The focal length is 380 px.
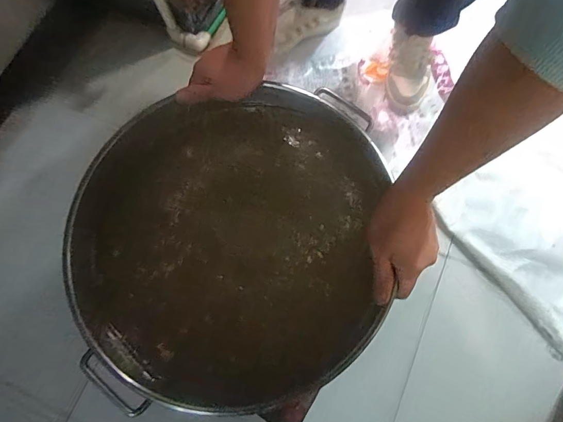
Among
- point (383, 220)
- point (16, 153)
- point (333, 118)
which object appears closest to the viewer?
point (383, 220)

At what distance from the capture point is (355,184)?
51.5cm

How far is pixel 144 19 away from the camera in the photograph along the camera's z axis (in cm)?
111.6

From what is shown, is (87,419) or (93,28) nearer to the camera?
(87,419)

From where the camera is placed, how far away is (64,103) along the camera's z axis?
1002mm

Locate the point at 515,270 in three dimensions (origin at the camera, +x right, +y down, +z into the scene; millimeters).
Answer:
(498, 127, 780)

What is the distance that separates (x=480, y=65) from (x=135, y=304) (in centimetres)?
46.0

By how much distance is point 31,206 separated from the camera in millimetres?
1022

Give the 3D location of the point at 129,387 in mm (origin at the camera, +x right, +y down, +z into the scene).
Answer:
(-178, 209, 465)

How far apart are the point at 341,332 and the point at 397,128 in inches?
23.27

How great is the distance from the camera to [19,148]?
0.958 m

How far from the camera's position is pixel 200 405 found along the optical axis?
45.1 cm

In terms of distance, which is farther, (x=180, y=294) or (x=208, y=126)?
(x=208, y=126)

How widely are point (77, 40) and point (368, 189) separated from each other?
886 mm

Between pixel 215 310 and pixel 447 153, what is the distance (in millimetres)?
333

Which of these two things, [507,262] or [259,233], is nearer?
[259,233]

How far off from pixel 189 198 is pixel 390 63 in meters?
0.662

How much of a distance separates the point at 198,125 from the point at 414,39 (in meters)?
0.574

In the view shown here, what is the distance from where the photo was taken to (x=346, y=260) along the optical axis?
491mm

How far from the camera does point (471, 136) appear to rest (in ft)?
1.013

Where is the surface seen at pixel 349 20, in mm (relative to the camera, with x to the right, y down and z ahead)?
(233, -654, 1277)

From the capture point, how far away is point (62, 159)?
1.041m

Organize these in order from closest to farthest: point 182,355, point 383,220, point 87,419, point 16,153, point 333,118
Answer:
1. point 383,220
2. point 182,355
3. point 333,118
4. point 87,419
5. point 16,153
